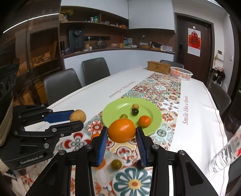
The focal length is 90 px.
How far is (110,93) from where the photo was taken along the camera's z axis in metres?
0.519

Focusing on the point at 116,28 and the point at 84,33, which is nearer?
the point at 84,33

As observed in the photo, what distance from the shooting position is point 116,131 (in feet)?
0.351

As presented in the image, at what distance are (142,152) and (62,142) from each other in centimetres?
28.4

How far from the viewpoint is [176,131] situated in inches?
10.78

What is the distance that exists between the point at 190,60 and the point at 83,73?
2.264m

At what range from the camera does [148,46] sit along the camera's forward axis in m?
1.717

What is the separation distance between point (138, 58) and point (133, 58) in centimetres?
10.9

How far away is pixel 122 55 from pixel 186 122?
163.3 centimetres

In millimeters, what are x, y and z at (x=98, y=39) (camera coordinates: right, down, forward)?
(-459, -1246, 1449)

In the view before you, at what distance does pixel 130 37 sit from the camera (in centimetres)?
194.4

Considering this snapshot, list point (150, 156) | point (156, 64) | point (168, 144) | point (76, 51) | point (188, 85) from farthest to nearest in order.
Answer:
1. point (76, 51)
2. point (156, 64)
3. point (188, 85)
4. point (168, 144)
5. point (150, 156)

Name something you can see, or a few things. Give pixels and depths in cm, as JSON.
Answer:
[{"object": "large orange", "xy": [121, 130], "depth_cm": 10.7}]

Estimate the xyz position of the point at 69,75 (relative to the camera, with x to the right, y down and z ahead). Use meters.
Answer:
(-0.537, -0.293, 0.809)

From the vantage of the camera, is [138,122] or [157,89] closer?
[138,122]

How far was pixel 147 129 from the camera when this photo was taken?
275 millimetres

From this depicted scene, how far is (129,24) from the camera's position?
1525 millimetres

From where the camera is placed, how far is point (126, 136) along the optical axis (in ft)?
0.350
